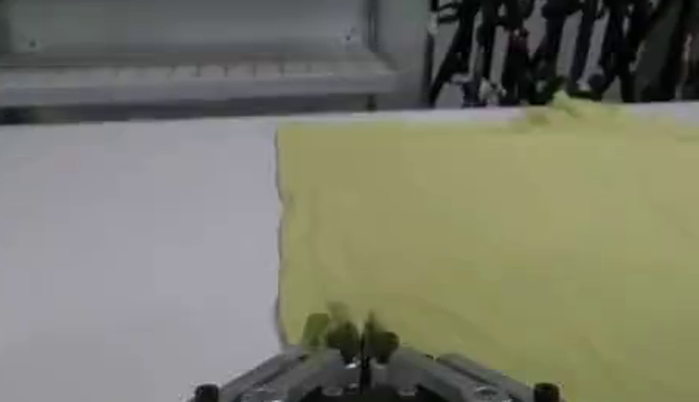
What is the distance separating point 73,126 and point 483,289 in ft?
1.569

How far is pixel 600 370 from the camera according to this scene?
9.94 inches

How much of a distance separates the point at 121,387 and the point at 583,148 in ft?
1.554

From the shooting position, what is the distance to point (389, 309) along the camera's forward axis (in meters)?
0.289

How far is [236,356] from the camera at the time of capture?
0.835ft

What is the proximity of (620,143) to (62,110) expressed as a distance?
1.256m

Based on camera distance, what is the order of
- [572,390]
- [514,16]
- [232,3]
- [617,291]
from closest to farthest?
[572,390]
[617,291]
[514,16]
[232,3]

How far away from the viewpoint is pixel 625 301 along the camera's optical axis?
0.988ft

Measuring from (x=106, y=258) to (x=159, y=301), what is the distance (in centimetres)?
6.6

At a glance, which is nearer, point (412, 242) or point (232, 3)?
point (412, 242)

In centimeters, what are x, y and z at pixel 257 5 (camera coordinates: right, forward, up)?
(-23.4, 129.5, 49.2)

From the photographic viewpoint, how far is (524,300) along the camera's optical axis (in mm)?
301

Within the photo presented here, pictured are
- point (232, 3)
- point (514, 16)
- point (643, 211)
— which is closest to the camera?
point (643, 211)

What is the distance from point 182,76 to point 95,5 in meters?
0.404

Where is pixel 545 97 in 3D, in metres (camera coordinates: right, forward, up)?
(0.483, 1.290, 0.256)

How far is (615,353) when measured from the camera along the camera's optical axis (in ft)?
0.863

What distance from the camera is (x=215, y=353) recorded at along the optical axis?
256 mm

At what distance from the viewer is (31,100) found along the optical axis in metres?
0.952

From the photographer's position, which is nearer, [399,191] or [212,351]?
[212,351]

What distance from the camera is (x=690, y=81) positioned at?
1.286m

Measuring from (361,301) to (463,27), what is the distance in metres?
1.131

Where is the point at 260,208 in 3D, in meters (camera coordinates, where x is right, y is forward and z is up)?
(-0.070, 0.399, -0.006)
